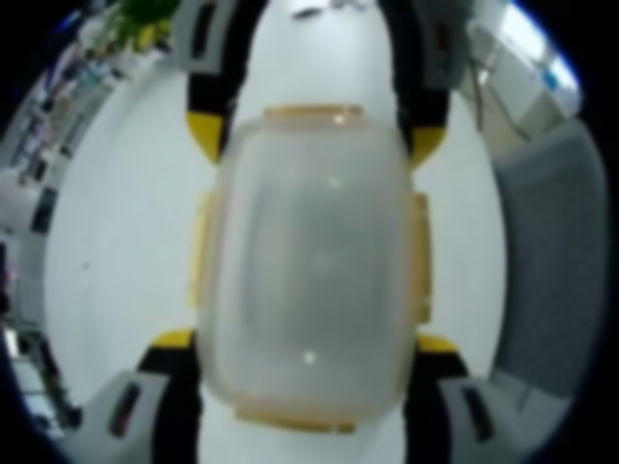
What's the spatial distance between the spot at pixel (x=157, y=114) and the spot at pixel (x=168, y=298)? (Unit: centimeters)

about 31.7cm

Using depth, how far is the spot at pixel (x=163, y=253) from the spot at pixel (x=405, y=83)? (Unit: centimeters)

about 23.8cm

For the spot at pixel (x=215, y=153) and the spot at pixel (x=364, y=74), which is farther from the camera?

the spot at pixel (x=364, y=74)

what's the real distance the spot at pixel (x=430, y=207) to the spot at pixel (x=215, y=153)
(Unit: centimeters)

about 17.3cm

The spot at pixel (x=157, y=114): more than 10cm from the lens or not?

yep

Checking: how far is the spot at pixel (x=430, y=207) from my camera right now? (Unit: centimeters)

about 15.9cm

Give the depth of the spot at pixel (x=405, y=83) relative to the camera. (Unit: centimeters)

about 6.5cm

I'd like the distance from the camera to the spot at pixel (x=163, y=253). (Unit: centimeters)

about 17.5cm

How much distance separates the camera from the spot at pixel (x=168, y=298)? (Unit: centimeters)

about 16.5cm

